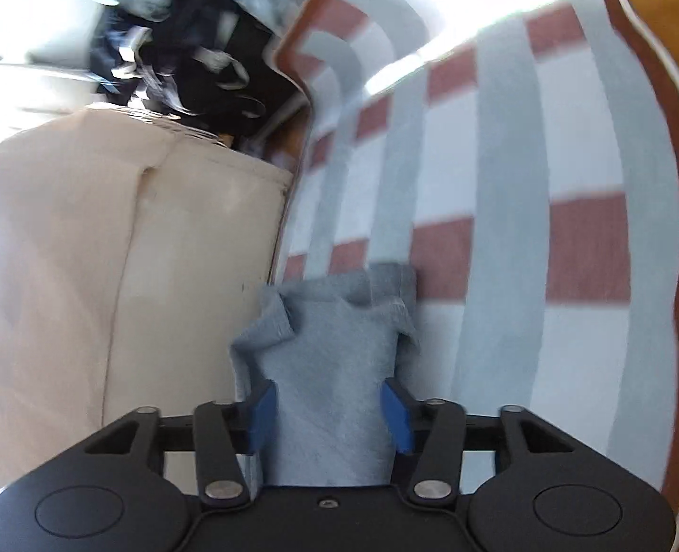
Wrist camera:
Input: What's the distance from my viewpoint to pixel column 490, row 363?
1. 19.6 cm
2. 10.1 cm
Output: 1
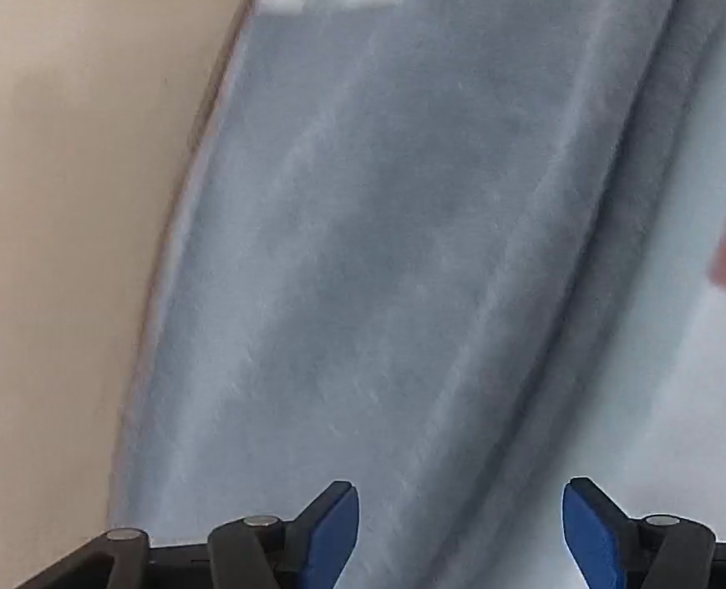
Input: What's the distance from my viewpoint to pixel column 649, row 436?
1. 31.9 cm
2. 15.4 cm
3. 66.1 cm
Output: 2
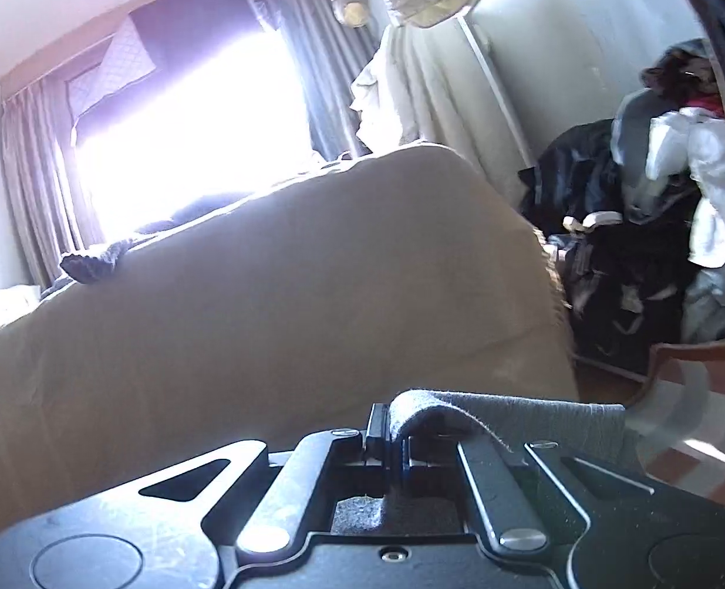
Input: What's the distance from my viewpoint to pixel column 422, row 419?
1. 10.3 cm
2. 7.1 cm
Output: 1
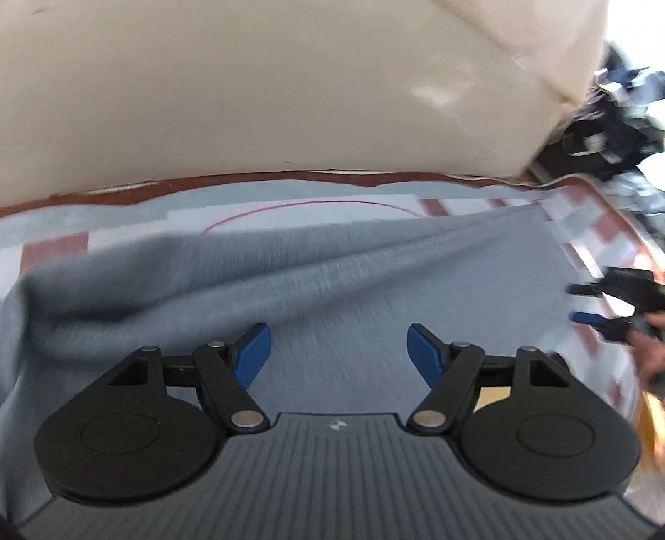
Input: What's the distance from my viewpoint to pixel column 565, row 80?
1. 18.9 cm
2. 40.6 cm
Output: 2
